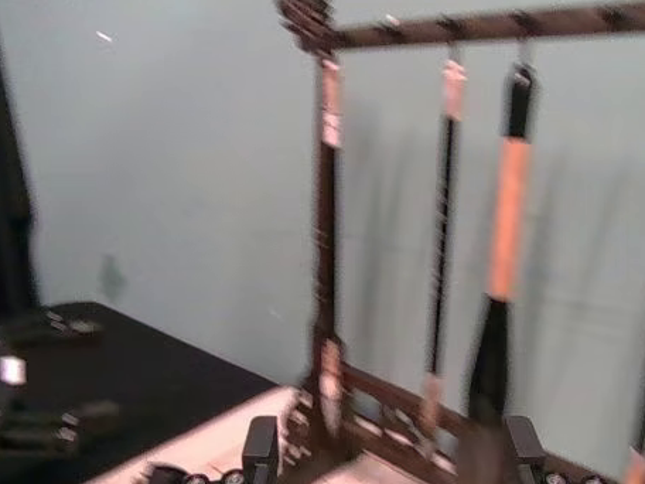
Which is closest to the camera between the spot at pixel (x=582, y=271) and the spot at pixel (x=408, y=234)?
spot at pixel (x=582, y=271)
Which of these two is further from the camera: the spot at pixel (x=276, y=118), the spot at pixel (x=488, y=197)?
spot at pixel (x=276, y=118)
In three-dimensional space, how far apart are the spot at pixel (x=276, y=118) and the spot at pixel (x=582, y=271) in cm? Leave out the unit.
33.9
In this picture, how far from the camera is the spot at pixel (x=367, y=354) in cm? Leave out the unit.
54.3
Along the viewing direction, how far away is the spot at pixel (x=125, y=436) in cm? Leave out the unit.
53.9
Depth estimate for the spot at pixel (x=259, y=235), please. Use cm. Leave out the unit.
62.8
